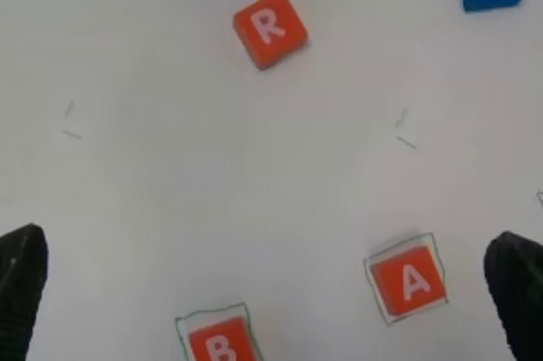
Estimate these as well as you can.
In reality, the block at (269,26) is 3 centimetres wide.
